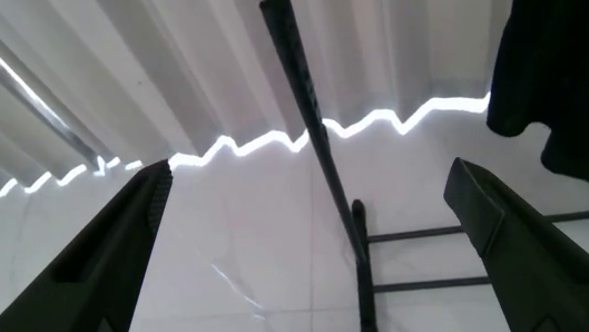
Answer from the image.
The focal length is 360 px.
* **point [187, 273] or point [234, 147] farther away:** point [234, 147]
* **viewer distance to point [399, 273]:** 0.97 m
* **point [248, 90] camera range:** 1.20 m
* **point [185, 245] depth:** 1.19 m
